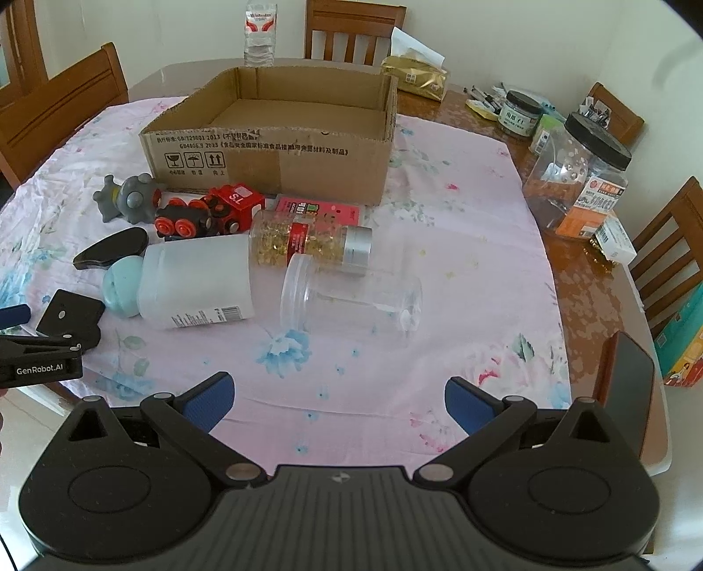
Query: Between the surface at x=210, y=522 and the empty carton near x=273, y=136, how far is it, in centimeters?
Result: 27.9 cm
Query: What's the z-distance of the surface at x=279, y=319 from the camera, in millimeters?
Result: 240 mm
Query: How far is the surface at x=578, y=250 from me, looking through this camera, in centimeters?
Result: 33.3 cm
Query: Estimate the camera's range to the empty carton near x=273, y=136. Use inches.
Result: 9.9 in
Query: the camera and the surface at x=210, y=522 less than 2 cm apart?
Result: No
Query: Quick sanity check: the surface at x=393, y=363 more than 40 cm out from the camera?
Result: No
